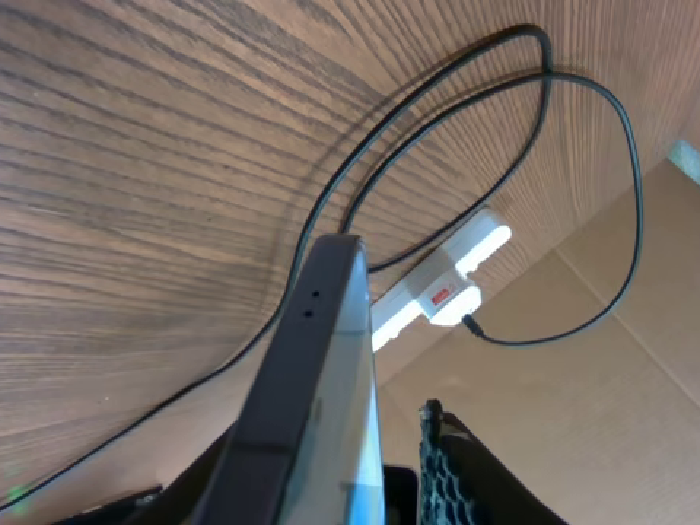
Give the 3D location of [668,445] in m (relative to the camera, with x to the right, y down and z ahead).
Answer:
(0.449, 0.258, 0.654)

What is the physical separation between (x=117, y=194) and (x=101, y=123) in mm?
34

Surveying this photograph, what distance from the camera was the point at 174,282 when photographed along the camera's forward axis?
24.6cm

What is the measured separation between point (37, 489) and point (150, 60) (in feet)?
1.156

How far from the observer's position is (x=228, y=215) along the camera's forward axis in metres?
0.228

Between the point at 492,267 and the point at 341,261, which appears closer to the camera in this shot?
the point at 341,261

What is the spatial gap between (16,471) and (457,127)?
1.191 ft

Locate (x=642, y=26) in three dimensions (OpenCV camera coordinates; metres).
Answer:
(0.200, -0.161, 0.318)

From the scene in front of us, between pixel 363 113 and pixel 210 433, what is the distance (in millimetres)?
394

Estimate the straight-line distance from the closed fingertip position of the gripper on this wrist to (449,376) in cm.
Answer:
75.4

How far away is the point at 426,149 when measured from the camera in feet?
0.934

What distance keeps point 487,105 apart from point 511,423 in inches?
24.07

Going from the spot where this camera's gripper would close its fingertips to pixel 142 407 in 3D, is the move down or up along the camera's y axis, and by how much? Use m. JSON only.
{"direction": "down", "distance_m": 0.072}

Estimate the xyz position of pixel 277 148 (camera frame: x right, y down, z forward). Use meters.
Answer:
(-0.032, -0.051, 0.210)

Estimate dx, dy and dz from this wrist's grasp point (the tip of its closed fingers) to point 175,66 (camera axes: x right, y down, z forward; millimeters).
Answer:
(-56, -97, 58)

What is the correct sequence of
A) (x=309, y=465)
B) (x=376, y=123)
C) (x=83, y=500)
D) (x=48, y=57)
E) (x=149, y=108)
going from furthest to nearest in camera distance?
(x=83, y=500), (x=376, y=123), (x=149, y=108), (x=48, y=57), (x=309, y=465)

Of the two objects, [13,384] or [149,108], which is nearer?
[149,108]

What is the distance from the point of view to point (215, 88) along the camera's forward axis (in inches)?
6.61

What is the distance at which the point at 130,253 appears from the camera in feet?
0.691

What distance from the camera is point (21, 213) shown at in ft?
0.538

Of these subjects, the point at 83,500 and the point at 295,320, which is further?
the point at 83,500

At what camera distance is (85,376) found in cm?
27.0

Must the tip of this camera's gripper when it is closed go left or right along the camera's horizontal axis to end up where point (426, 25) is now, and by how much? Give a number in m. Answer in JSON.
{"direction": "right", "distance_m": 0.033}

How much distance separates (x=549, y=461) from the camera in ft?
2.364

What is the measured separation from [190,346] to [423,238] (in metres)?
0.202

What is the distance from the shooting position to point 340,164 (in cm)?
24.7

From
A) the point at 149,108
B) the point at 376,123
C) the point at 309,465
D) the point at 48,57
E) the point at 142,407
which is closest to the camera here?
the point at 309,465
